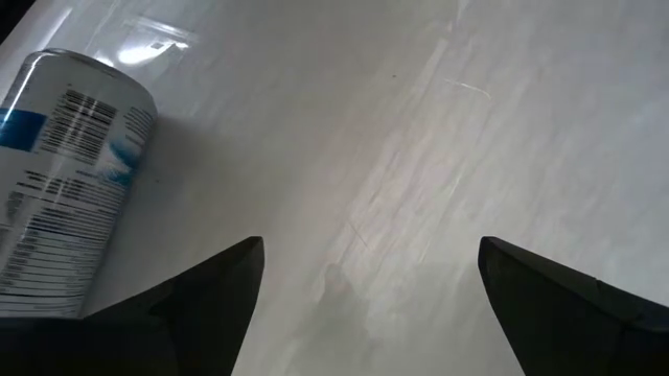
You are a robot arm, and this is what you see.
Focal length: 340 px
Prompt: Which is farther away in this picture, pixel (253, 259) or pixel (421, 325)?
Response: Pixel (421, 325).

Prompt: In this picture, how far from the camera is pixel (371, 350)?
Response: 5.1 inches.

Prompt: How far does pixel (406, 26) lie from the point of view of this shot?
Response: 6.8 inches.

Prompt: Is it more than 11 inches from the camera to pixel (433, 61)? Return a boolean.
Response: False

